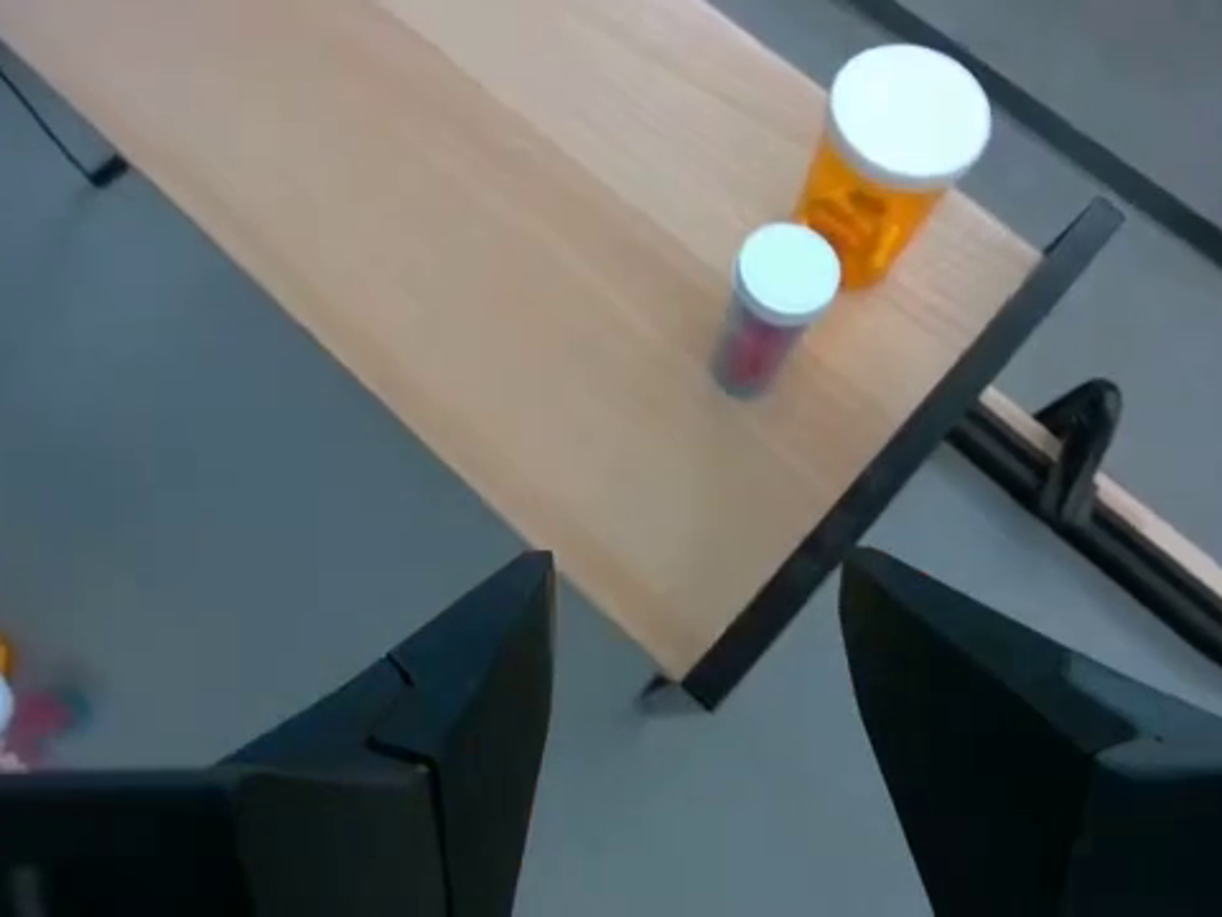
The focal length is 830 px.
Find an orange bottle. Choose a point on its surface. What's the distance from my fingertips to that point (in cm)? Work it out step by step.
Where the fingertips would meet: at (717, 598), depth: about 10.9 cm
Orange bottle: at (907, 126), depth: about 22.1 cm
Forward = object depth - fingertip depth = 22.1 - 10.9 = 11.2 cm
Right of the fingertips: about 6.2 cm
Down from the fingertips: about -10.7 cm
Distance = sqrt(forward^2 + right^2 + down^2) = sqrt(11.2^2 + 6.2^2 + (-10.7)^2) = 16.7 cm
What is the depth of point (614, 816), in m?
0.358
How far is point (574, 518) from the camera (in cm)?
24.8
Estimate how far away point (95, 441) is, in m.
0.398
